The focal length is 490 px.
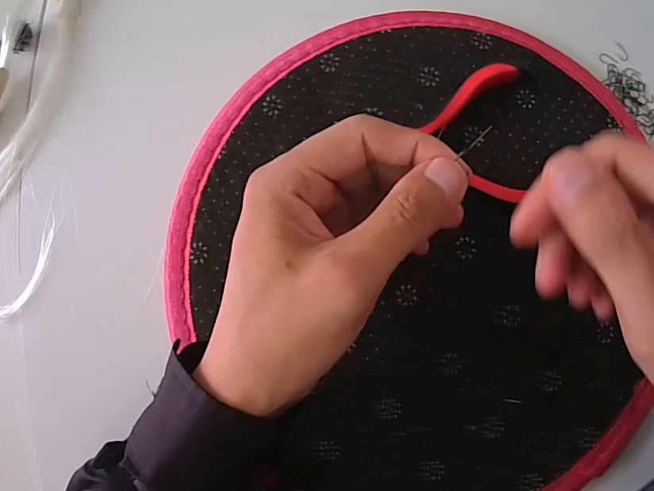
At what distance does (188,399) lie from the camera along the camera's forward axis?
177mm

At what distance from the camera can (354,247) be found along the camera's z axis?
164mm

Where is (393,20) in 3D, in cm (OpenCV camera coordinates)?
(4.0, -13.5, 26.8)

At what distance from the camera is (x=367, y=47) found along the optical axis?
0.266m

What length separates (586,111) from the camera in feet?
0.815

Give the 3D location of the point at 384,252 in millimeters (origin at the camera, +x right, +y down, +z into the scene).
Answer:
(19, 2, 163)

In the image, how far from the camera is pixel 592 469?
0.734 ft

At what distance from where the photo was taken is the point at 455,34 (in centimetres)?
26.1

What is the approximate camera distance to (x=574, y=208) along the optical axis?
13.6cm

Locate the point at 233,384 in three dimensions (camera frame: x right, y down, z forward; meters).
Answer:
(-0.034, 0.051, 0.172)

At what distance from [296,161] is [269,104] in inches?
4.02

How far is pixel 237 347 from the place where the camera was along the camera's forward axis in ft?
0.556

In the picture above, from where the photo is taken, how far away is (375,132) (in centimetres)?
18.2
